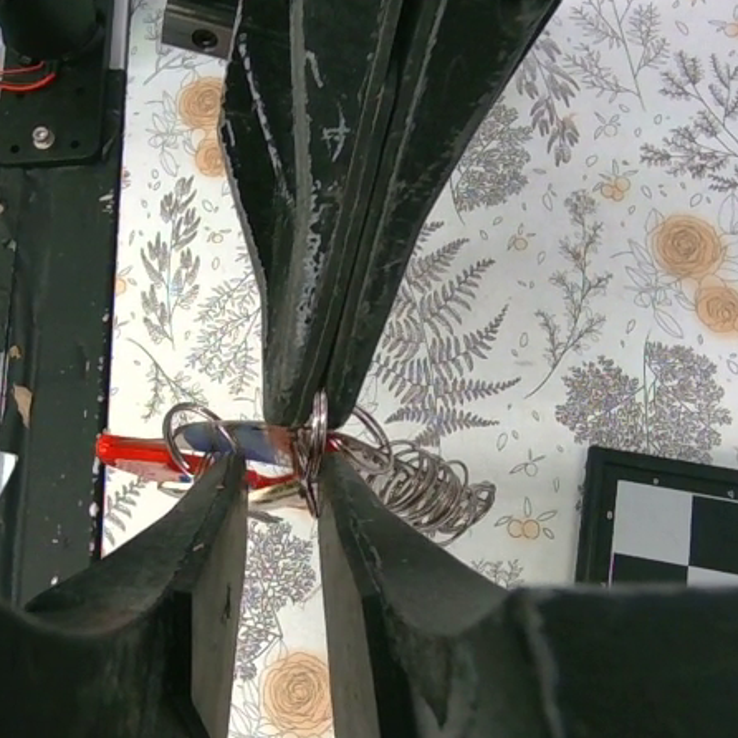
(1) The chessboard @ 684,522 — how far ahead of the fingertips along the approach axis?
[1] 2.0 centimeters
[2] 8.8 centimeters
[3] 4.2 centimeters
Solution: [2]
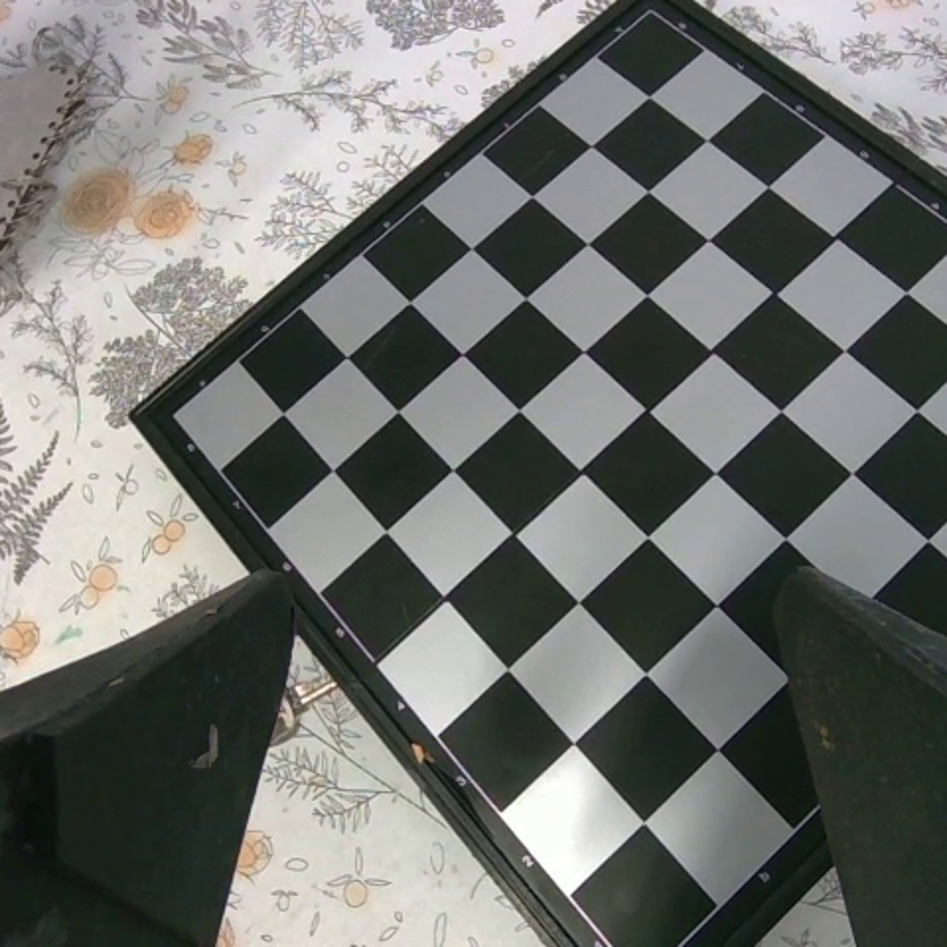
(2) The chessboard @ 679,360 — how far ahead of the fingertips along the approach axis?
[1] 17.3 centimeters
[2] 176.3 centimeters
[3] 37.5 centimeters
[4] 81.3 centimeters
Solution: [1]
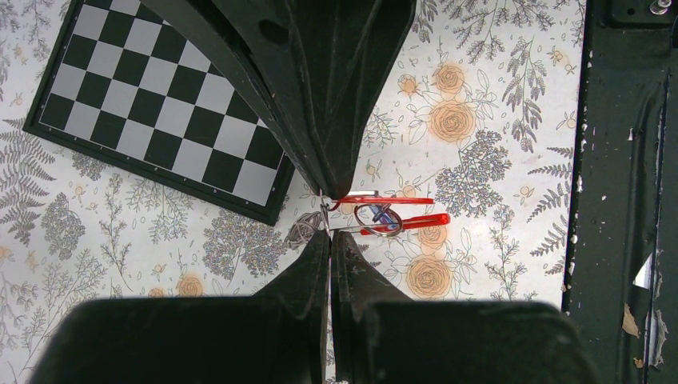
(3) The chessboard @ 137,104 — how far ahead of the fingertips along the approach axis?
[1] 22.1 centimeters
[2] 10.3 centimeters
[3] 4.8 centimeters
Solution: [1]
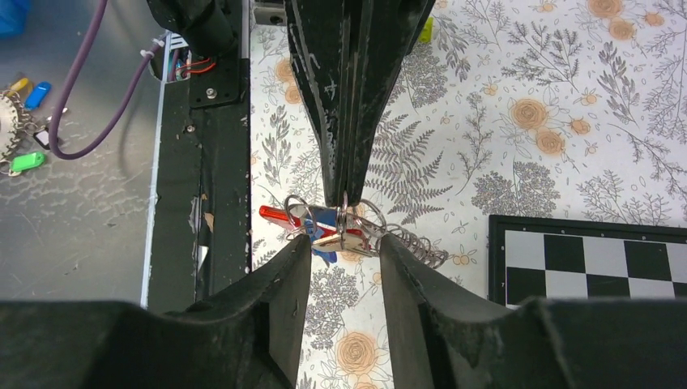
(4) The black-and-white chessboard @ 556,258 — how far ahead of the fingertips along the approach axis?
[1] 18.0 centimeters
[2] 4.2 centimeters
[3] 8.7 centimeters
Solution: [3]
